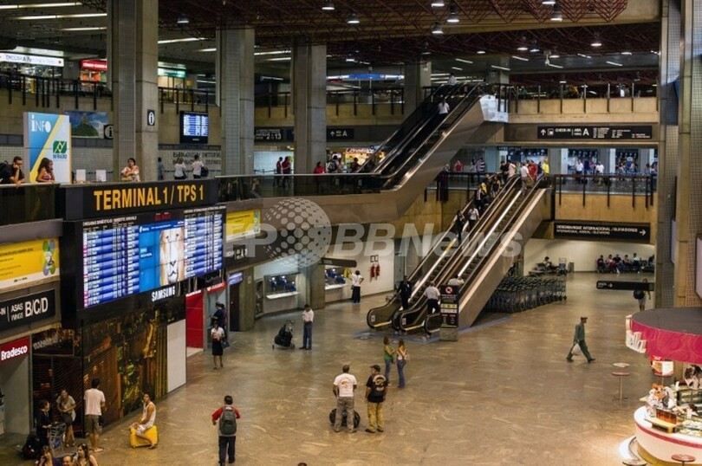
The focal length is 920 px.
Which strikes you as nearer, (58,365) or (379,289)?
(58,365)

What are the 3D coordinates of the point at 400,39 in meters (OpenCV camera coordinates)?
(1.94, -7.56, 35.91)

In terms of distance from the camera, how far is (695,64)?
65.0 feet

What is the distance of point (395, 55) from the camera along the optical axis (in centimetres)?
4038

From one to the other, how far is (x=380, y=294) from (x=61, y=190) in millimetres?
22196

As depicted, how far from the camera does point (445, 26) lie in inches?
1234

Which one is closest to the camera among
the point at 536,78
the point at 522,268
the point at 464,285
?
the point at 464,285

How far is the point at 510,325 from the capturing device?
93.9 ft

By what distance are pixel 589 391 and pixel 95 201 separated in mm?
11024

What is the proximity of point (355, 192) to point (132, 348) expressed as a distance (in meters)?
11.9

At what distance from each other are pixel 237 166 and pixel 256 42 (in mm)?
7516

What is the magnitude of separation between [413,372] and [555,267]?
24772mm

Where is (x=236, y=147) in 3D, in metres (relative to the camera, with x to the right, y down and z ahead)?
(-3.81, -2.83, 30.50)

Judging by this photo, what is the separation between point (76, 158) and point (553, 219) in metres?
17.6

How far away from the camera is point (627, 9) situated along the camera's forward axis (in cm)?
2798

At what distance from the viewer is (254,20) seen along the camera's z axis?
29.9 m

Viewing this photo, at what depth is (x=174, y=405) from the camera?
18531 mm

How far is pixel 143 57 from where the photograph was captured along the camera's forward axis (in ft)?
72.6

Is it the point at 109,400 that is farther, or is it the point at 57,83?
the point at 57,83

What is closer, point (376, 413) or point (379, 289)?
point (376, 413)

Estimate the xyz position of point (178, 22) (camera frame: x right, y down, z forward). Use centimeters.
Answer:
(-550, -674, 2939)

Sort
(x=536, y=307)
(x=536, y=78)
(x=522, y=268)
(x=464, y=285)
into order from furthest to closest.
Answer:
(x=536, y=78)
(x=522, y=268)
(x=536, y=307)
(x=464, y=285)

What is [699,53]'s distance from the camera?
65.2 ft
